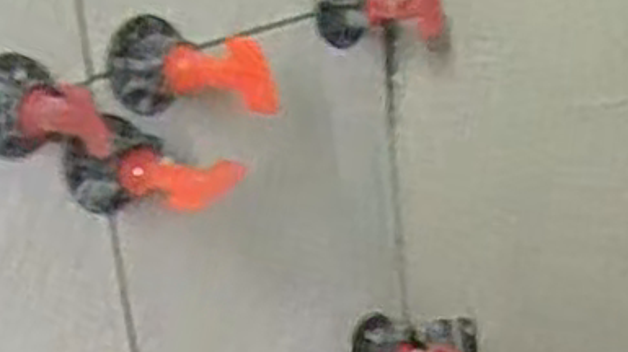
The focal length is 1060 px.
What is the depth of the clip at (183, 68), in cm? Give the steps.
Edge pixels: (106, 65), (269, 63)
Physical size ≈ 5.3 cm
Size in pixels = sqrt((269 - 106)^2 + (65 - 63)^2) = 163 px
Depth = focal length * physical size / size in pixels = 1060 * 5.3 / 163 = 34.5 cm
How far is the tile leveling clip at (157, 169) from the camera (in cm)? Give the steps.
Edge pixels: (65, 142), (213, 201)
Physical size ≈ 5.1 cm
Size in pixels = sqrt((213 - 65)^2 + (201 - 142)^2) = 159 px
Depth = focal length * physical size / size in pixels = 1060 * 5.1 / 159 = 34.0 cm
